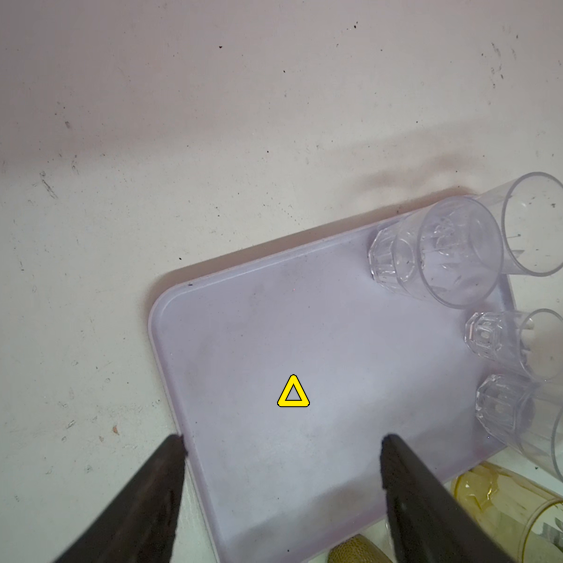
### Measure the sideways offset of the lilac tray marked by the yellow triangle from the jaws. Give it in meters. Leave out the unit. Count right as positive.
0.013

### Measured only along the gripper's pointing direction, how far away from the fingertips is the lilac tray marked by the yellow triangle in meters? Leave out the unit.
0.166

